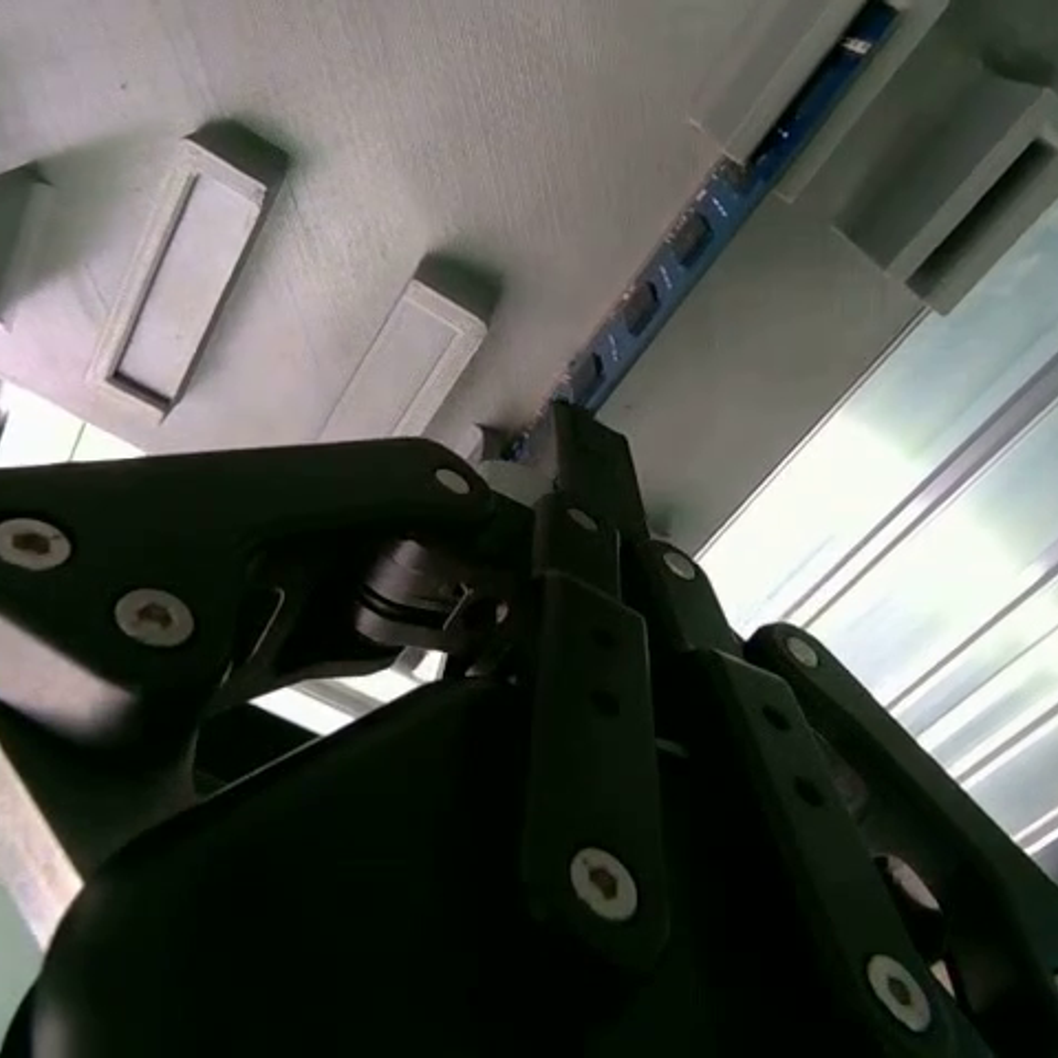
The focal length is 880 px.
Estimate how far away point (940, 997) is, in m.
0.069
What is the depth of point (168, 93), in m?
0.158
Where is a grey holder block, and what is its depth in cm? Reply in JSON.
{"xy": [228, 175], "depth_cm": 15.5}
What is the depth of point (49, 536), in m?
0.077
